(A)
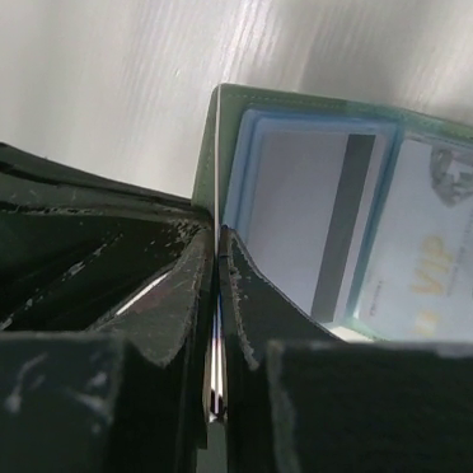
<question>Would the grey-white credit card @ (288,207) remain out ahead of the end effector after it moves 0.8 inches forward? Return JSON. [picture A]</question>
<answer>{"value": true}</answer>
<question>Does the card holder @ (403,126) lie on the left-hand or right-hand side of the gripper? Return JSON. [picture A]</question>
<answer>{"value": "right"}</answer>
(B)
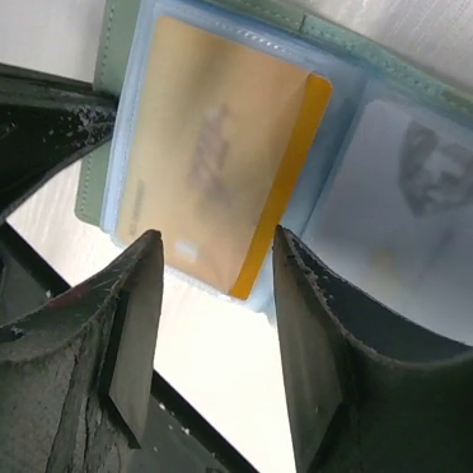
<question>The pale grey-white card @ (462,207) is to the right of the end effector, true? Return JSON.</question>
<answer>{"value": true}</answer>
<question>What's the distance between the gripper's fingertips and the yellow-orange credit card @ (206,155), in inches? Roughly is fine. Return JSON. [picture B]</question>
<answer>{"value_in": 1}</answer>
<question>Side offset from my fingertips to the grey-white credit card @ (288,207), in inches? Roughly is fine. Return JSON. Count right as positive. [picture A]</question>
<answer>{"right_in": 1}</answer>
